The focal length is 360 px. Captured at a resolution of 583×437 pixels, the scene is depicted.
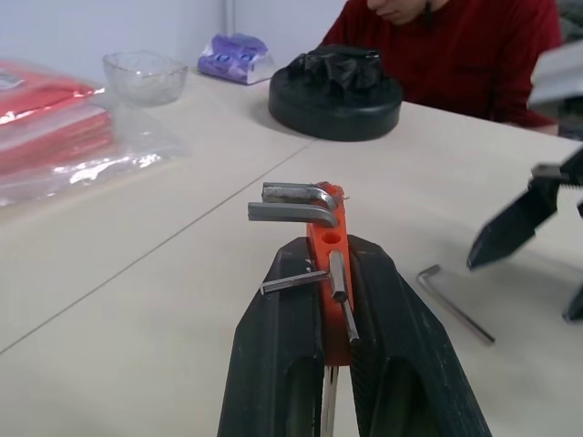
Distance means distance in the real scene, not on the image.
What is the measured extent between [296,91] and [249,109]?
95 mm

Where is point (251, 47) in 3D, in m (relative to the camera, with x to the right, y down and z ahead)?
(-0.071, -0.310, 0.640)

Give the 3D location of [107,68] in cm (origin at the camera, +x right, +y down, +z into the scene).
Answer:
(-24.6, -20.3, 47.4)

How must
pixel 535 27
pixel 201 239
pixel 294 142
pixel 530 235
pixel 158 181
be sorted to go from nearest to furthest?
pixel 530 235 → pixel 201 239 → pixel 158 181 → pixel 294 142 → pixel 535 27

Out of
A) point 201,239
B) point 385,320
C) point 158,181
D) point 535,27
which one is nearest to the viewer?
point 385,320

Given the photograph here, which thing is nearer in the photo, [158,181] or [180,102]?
[158,181]

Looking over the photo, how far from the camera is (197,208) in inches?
12.58

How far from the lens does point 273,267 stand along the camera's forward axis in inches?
2.99

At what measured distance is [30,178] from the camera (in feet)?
0.968

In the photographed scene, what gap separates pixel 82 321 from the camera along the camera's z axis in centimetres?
21.2

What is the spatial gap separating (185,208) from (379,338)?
0.282m

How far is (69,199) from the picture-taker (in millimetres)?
316

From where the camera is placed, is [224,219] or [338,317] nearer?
[338,317]

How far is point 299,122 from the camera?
1.524 feet

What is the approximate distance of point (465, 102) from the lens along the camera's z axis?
791mm

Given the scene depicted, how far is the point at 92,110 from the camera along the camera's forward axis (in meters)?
0.350

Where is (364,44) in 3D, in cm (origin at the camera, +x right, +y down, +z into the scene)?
(17.1, -41.4, 83.6)

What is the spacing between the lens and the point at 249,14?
3.077 feet

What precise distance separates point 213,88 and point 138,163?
28.4 centimetres

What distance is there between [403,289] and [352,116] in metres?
0.406

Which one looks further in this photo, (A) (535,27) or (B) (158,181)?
(A) (535,27)

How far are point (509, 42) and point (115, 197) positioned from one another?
2.606 ft

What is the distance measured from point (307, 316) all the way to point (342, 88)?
432mm
